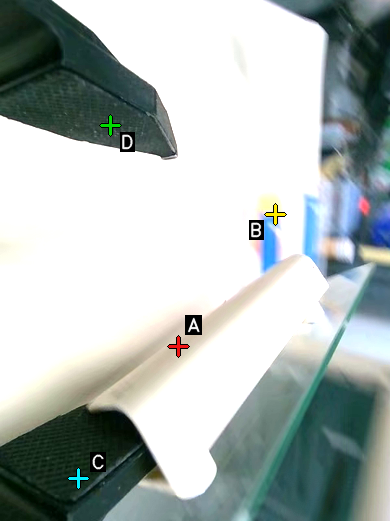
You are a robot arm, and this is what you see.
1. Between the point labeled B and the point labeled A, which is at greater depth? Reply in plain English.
The point labeled B.
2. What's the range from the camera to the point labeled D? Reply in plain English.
Maybe 7.6 centimeters.
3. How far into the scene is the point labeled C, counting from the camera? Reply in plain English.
It's roughly 6.1 centimeters from the lens.
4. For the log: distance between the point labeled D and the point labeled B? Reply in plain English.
About 31.6 centimeters.
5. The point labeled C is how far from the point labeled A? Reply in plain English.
4.4 centimeters or so.
